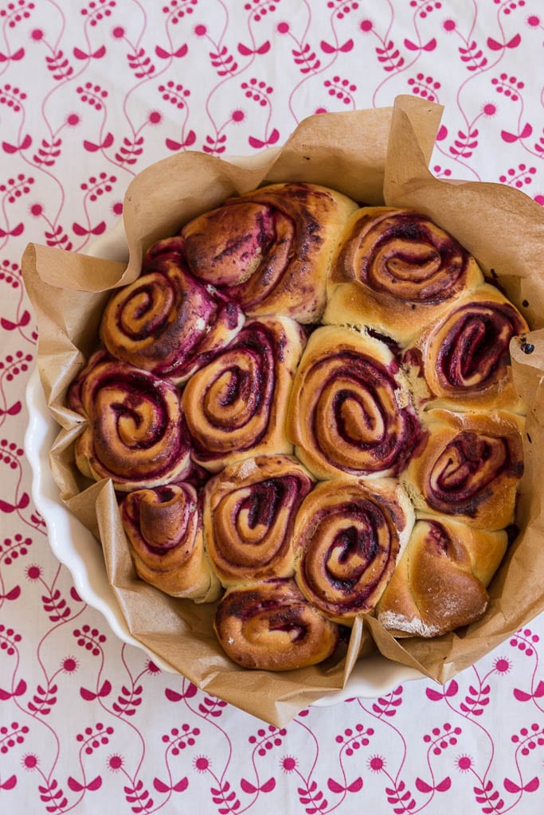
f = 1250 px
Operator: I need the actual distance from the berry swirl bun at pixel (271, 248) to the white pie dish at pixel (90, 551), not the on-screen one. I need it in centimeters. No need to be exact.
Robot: 19 centimeters.
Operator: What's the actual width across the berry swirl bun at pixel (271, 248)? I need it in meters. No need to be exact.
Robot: 0.07 meters.
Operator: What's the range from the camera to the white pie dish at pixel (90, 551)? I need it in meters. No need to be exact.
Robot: 0.69 meters.
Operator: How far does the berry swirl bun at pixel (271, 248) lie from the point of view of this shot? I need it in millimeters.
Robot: 664 millimeters.
